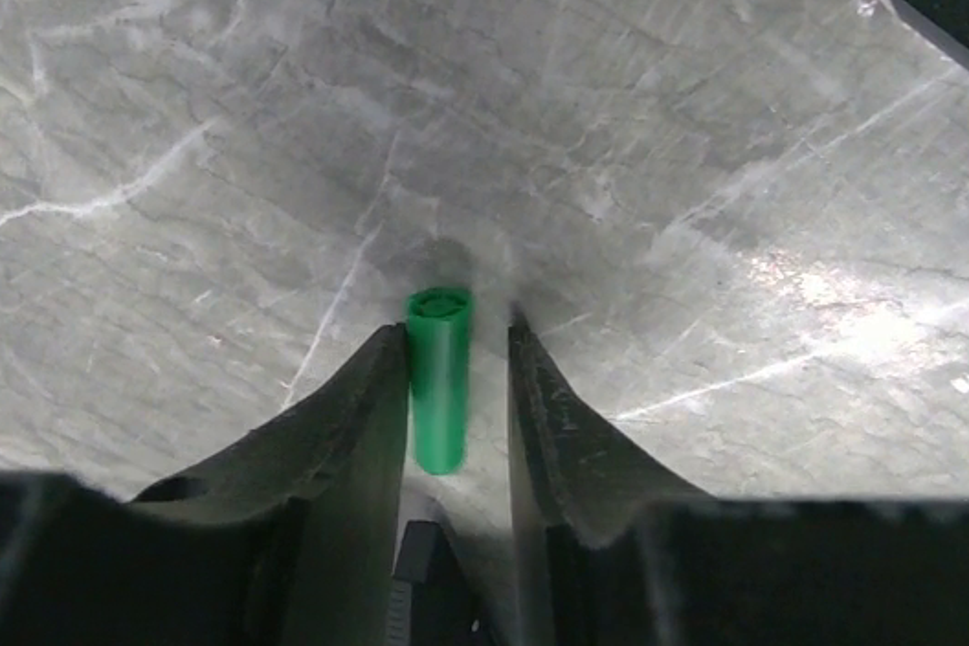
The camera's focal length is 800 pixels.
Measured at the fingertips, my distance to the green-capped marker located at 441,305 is 1.0 centimeters.
